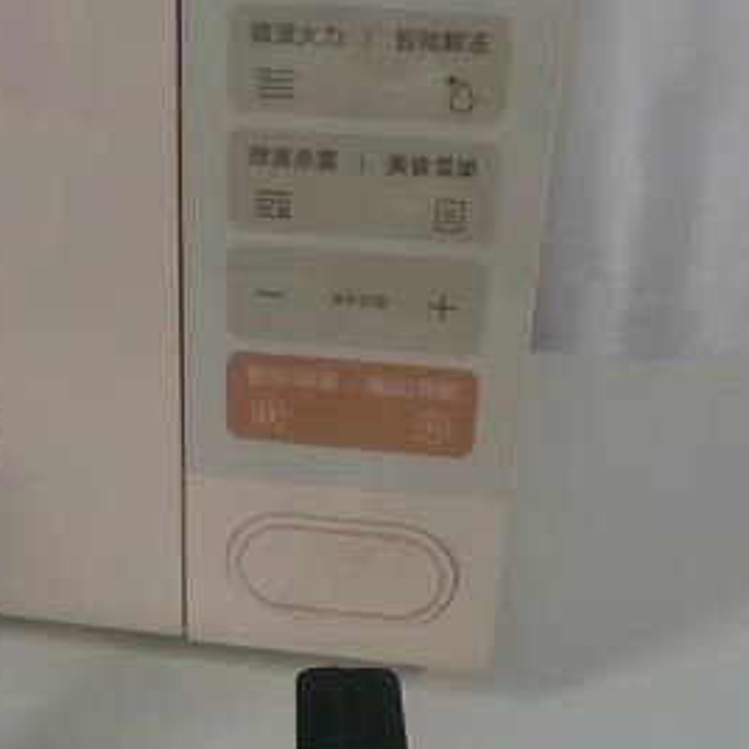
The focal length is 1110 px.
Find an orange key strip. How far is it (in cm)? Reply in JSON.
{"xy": [350, 406], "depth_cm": 25.9}
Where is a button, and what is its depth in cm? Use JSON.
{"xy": [345, 568], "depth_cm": 27.8}
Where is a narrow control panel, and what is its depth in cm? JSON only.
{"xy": [370, 143], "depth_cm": 23.6}
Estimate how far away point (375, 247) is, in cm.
24.4
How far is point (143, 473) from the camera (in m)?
0.275
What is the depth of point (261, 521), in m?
0.275
